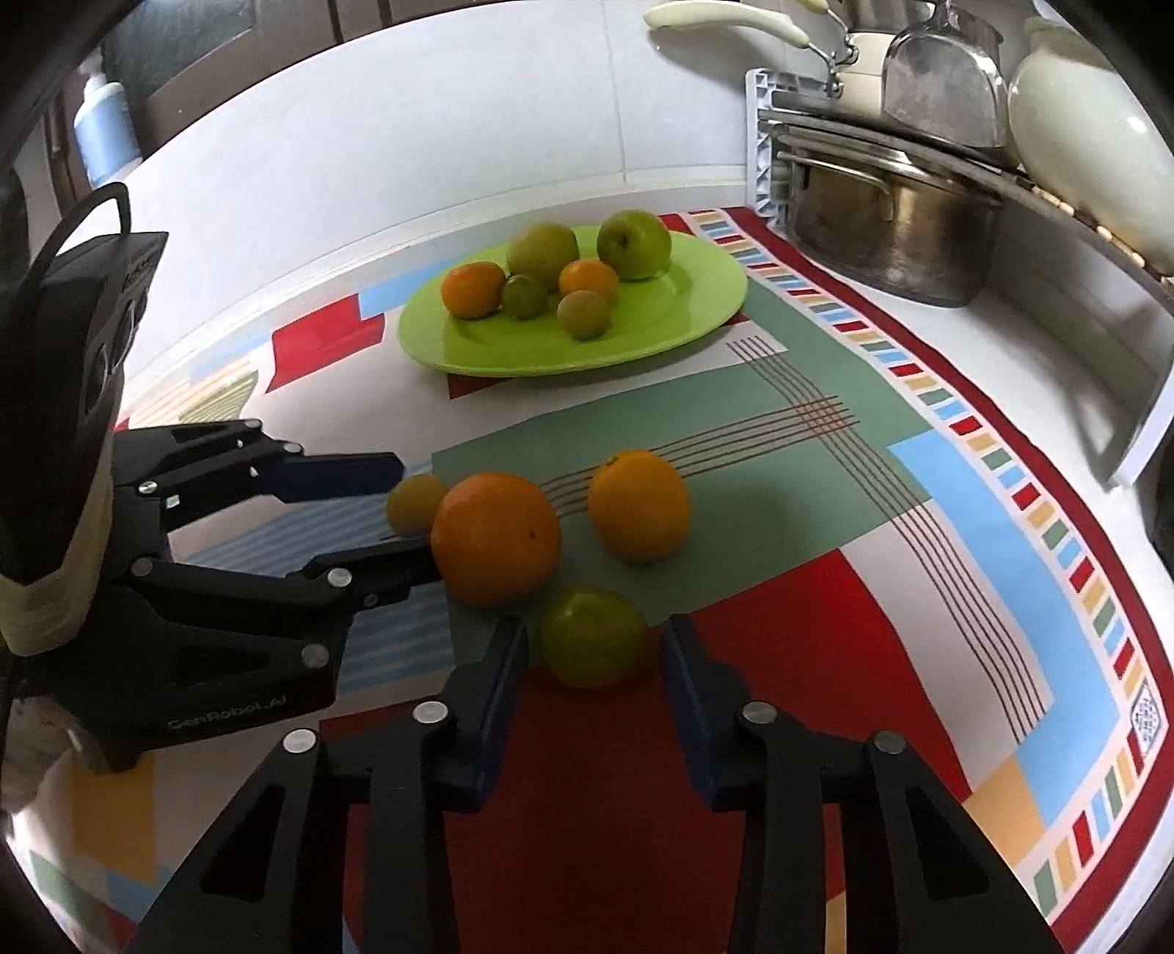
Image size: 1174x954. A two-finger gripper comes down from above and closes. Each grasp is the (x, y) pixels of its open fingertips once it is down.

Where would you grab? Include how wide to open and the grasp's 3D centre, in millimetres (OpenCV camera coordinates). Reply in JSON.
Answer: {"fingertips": [[577, 468], [713, 611]], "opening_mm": 73, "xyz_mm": [14, 9, 146]}

